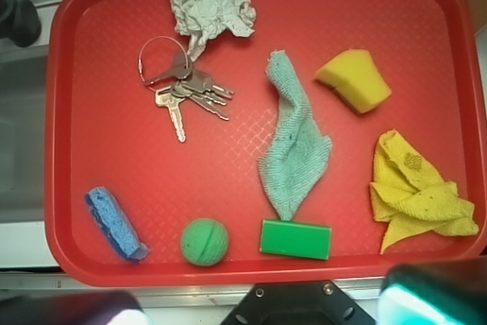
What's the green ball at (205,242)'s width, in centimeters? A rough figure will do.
4 centimeters
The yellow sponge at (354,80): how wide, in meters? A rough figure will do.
0.04 meters
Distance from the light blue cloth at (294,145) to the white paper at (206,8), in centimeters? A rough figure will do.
14 centimeters
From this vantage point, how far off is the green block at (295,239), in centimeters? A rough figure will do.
26 centimeters
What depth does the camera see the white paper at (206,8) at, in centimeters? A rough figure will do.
26 centimeters
